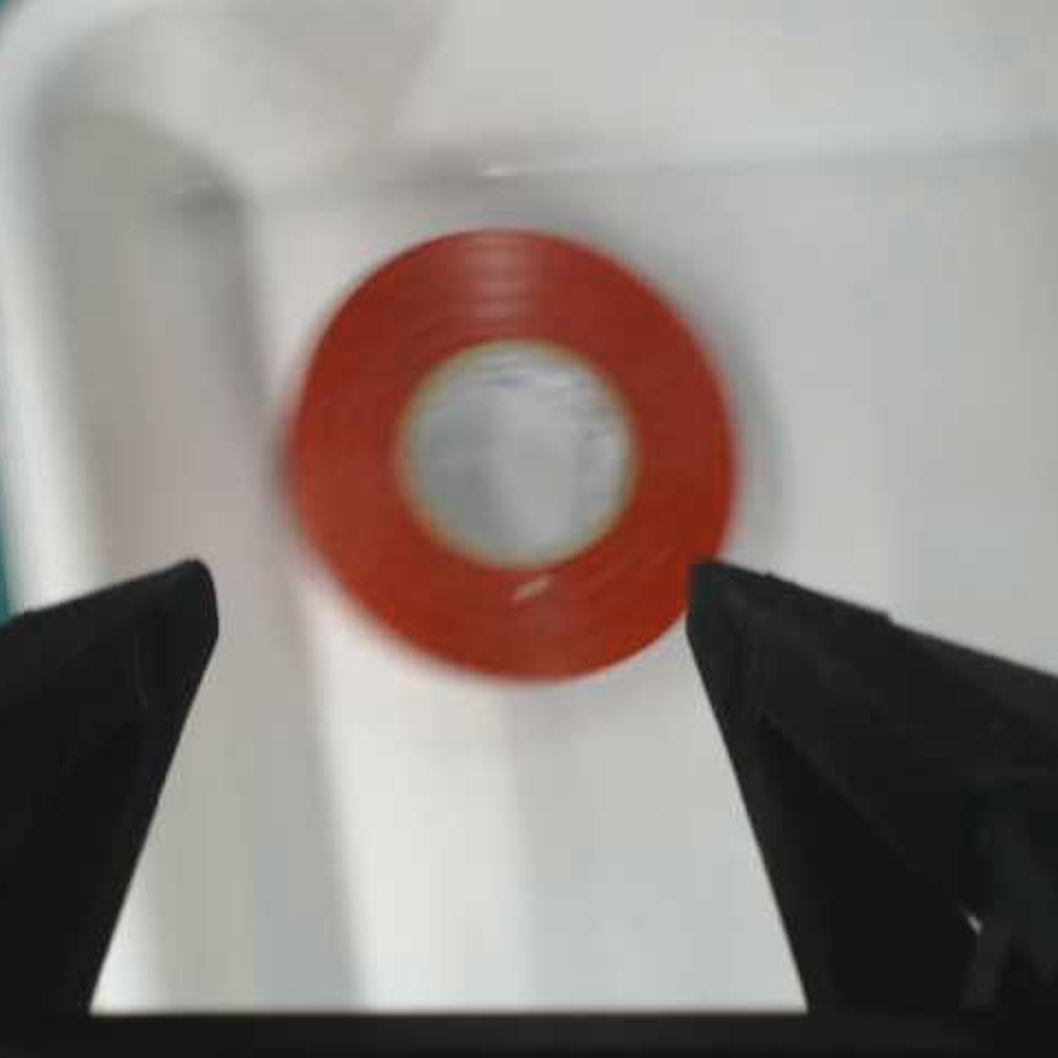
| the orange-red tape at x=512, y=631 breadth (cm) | 7 |
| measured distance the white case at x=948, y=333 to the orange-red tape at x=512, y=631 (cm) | 10 |
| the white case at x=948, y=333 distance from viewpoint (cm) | 26 |
